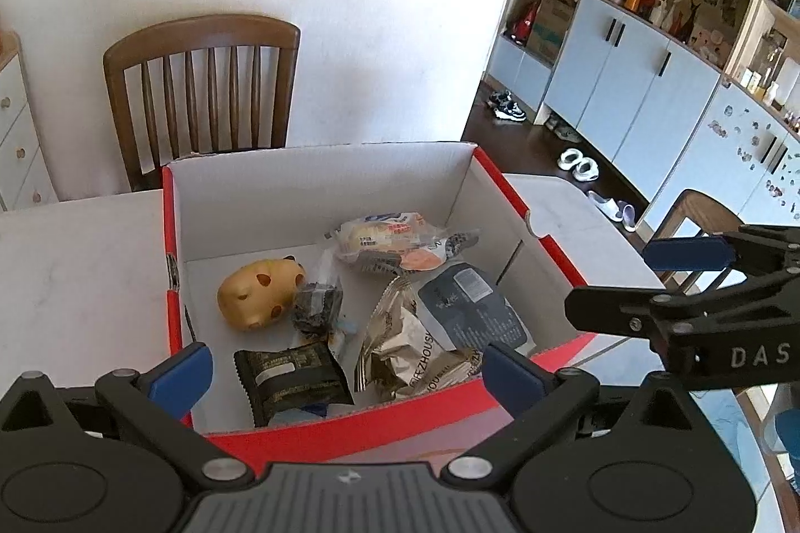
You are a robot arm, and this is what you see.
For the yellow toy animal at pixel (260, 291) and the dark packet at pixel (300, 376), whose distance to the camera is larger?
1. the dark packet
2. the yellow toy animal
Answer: 2.
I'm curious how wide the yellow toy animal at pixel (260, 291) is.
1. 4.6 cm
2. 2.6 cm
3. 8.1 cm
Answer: 1.
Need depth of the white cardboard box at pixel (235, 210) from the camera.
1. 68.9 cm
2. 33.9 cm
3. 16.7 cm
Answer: 2.
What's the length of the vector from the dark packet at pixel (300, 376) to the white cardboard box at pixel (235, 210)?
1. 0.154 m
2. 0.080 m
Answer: 1.
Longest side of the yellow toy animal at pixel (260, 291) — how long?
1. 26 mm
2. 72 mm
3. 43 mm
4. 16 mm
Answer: 2.
